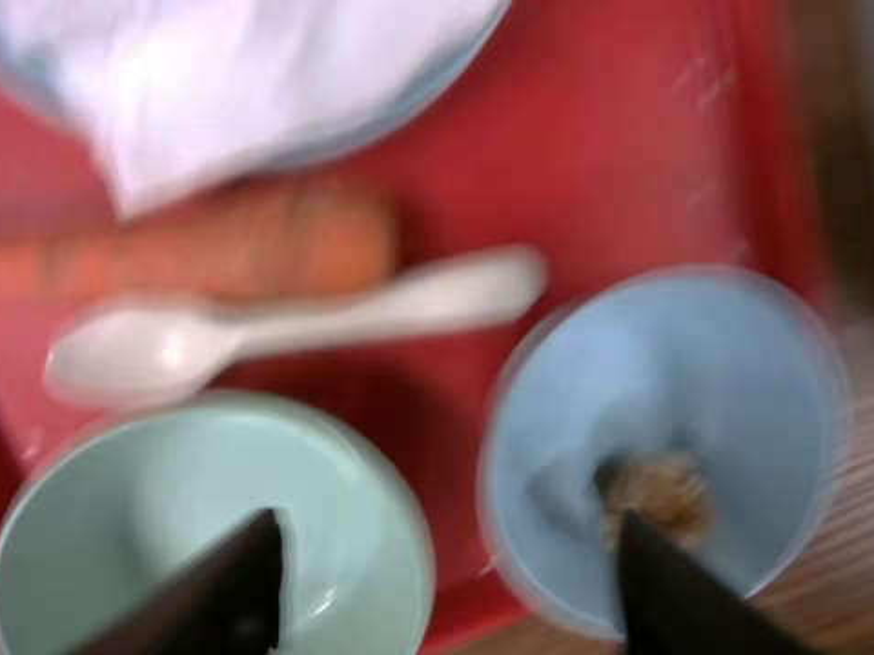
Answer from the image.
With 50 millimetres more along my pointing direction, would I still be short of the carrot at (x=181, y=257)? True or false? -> true
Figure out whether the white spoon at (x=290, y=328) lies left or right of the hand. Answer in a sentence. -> Relative to my fingers, the white spoon at (x=290, y=328) is on my left.
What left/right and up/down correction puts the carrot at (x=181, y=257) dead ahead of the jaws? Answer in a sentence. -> For a straight-on approach to the carrot at (x=181, y=257), shift the end effector 76 millimetres left and 18 millimetres up.
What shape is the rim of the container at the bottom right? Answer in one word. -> Round
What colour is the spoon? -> The spoon is white.
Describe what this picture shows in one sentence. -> A blurry view from above shows a red tray holding a white spoon, an orange carrot, a pale green bowl, a light blue cup with something brownish inside, and a white cloth or tissue in a bluish dish, with dark gripper fingers at the bottom edge.
